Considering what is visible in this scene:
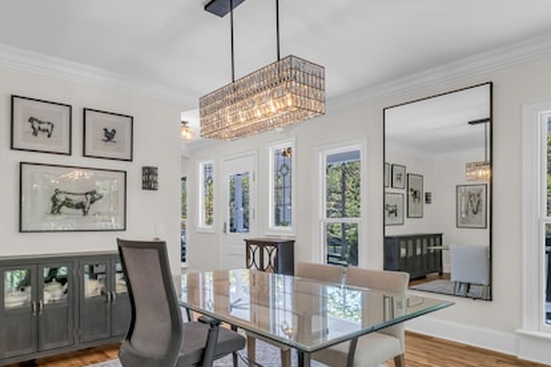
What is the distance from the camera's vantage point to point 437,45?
3.40 m

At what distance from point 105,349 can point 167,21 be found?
9.36ft

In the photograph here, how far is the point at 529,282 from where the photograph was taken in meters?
3.27

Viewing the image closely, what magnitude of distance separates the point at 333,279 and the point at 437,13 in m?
2.01

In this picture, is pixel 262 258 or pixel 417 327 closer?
pixel 417 327

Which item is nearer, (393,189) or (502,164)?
(502,164)

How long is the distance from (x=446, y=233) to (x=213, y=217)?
3.91 m

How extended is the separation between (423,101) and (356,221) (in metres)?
1.46

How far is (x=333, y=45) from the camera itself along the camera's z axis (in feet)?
11.1

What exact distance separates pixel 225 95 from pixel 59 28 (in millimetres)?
1494

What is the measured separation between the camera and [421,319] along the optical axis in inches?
158

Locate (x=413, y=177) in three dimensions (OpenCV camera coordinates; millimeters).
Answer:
(1447, -51, 4208)

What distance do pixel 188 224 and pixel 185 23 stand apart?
477 cm

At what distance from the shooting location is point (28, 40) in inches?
128

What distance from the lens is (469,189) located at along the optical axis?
373 cm

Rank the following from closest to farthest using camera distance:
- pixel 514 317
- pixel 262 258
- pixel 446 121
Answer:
pixel 514 317, pixel 446 121, pixel 262 258

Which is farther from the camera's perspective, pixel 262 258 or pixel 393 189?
pixel 262 258

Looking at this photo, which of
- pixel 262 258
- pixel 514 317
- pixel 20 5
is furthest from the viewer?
pixel 262 258

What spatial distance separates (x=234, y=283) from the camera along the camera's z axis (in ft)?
9.11

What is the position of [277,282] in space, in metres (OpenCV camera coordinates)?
(0.02, 0.71, 2.80)

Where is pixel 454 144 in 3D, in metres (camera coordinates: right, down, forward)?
(1.72, -0.36, 3.87)

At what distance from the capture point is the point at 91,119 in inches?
151

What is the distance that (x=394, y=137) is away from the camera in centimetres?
427
